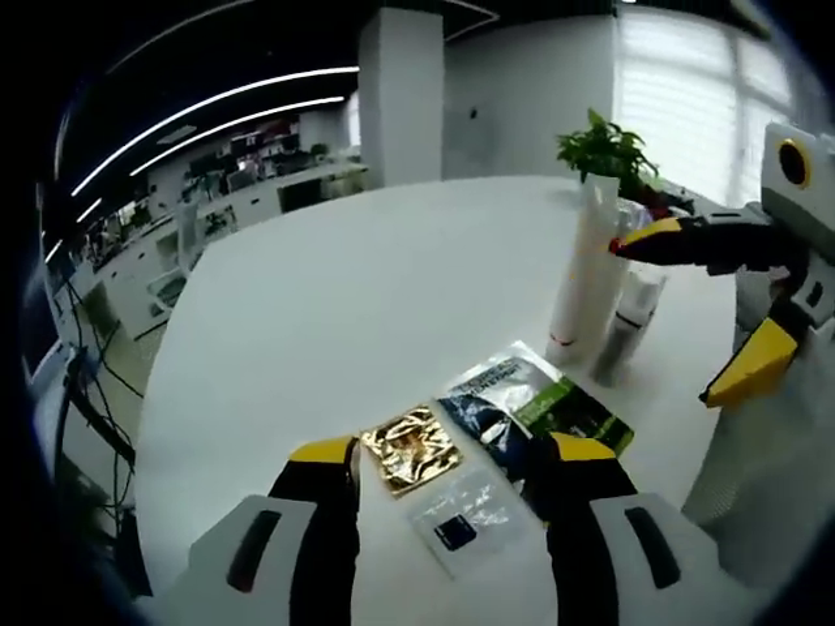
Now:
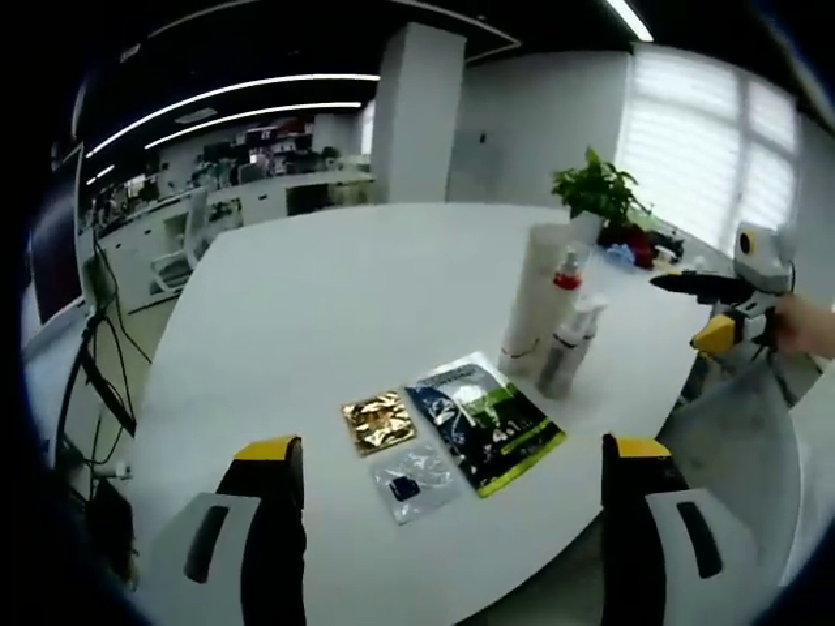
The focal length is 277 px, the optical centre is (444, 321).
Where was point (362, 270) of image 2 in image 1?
[365, 259]
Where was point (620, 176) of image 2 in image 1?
[626, 136]
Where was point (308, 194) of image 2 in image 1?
[301, 193]
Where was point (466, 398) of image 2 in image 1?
[515, 403]
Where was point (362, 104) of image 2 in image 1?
[345, 98]
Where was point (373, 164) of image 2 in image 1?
[364, 155]
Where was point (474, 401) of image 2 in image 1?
[525, 405]
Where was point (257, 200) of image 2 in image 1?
[250, 204]
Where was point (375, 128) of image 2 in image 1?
[361, 119]
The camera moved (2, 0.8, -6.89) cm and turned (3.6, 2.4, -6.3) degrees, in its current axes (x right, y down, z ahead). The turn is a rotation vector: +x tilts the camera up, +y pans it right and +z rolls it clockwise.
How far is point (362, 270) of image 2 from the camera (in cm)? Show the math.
In image 1: (365, 259)
Lens distortion: small
Corrected for the turn = (365, 259) rotated by (-3.6, -2.4, 6.3) degrees = (360, 267)
Disparity in y = 267 − 270 = -3 px, too small to triangulate
Depth ≈ 54.0 cm
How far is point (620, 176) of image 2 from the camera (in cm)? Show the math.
In image 1: (626, 136)
Lens distortion: too large to triangulate
Depth ≈ 80.1 cm
